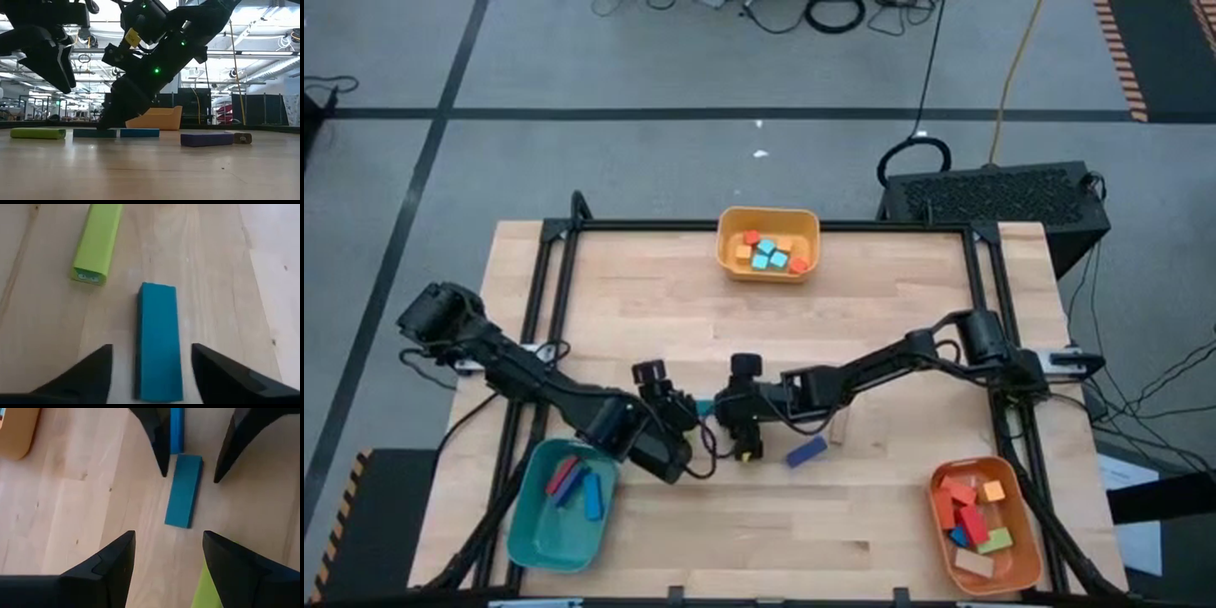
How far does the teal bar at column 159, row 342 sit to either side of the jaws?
right by 6 mm
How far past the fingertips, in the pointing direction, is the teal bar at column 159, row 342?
approximately 11 mm
